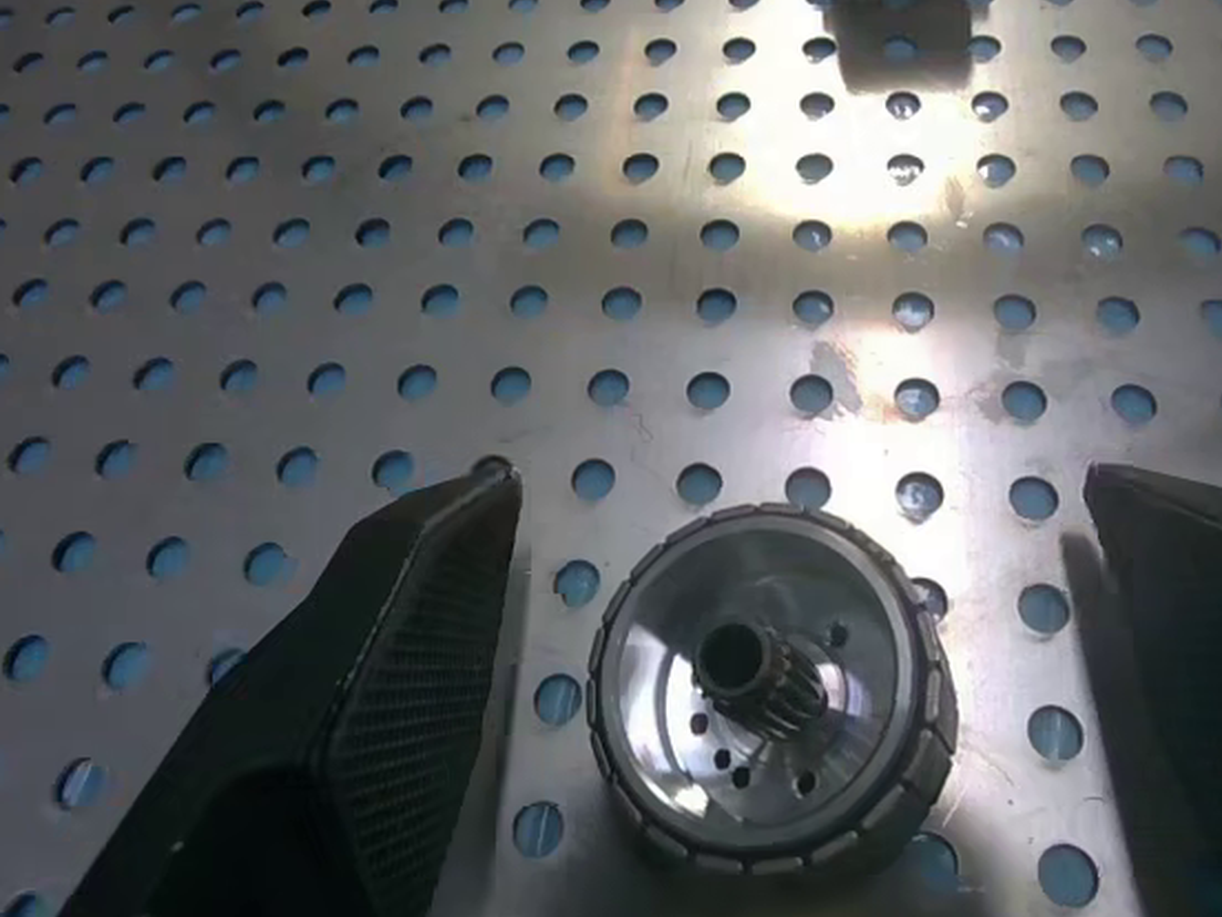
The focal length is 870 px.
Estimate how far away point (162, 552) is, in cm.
11.8
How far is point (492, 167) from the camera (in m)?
0.15
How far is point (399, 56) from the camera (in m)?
0.17
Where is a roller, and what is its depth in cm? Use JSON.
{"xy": [769, 714], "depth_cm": 7.9}
